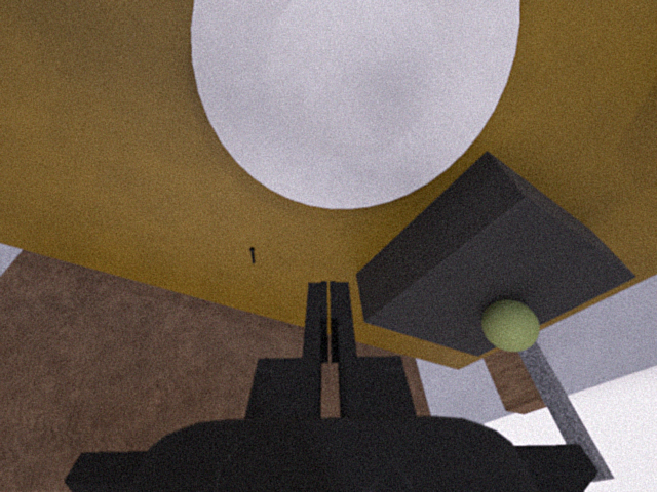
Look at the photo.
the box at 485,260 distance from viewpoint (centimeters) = 33.9
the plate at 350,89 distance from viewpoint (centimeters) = 28.0
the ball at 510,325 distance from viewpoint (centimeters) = 35.6
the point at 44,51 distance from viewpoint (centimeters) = 24.8
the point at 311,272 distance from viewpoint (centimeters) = 46.3
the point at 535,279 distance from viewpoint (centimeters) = 37.0
